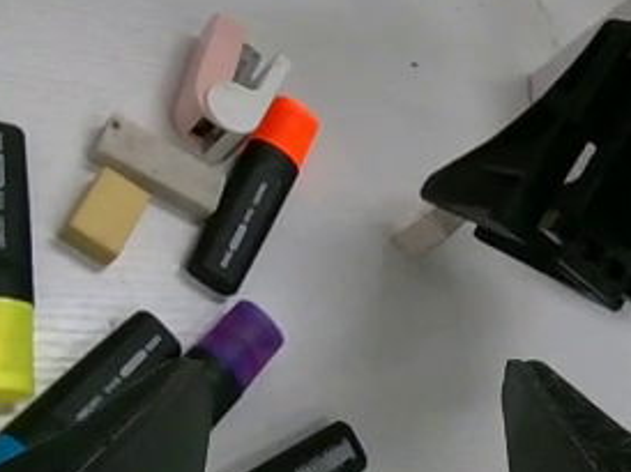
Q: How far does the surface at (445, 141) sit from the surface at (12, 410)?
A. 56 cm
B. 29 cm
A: B. 29 cm
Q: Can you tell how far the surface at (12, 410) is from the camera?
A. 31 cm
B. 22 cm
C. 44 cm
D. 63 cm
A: A. 31 cm
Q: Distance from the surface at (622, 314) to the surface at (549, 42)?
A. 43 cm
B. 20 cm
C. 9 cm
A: B. 20 cm
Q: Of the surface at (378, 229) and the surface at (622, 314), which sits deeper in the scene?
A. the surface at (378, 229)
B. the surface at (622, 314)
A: B. the surface at (622, 314)
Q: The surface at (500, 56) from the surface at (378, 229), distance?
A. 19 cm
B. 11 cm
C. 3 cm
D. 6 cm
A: A. 19 cm
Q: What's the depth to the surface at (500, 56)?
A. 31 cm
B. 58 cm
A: B. 58 cm
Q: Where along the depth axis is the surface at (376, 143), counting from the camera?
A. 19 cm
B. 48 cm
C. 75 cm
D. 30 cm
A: B. 48 cm
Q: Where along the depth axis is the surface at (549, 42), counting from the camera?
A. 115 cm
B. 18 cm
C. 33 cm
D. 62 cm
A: D. 62 cm
